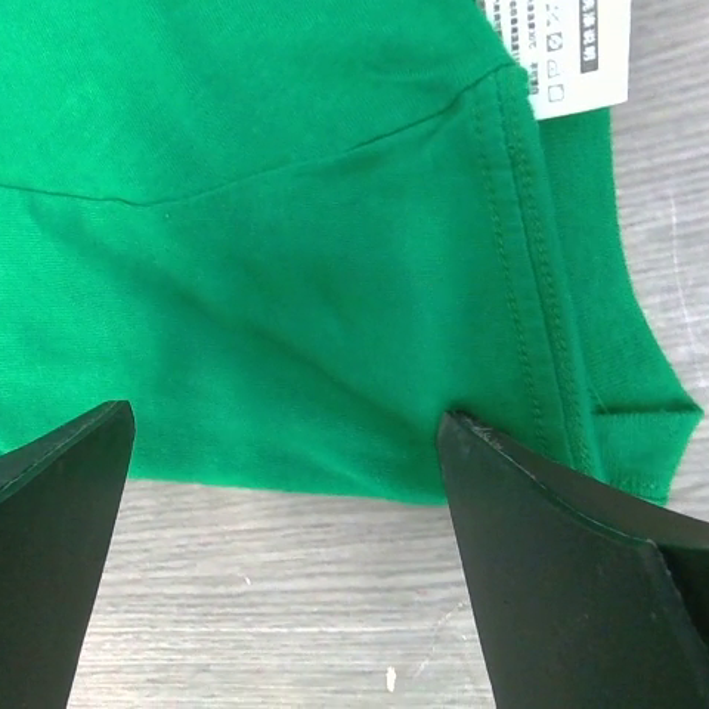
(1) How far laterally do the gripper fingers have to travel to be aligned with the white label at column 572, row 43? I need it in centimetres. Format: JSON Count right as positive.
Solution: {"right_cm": 6.2}
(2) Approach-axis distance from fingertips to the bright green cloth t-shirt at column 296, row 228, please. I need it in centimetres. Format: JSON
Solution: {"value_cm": 3.7}
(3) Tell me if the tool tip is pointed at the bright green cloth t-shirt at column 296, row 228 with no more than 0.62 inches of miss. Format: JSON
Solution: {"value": false}
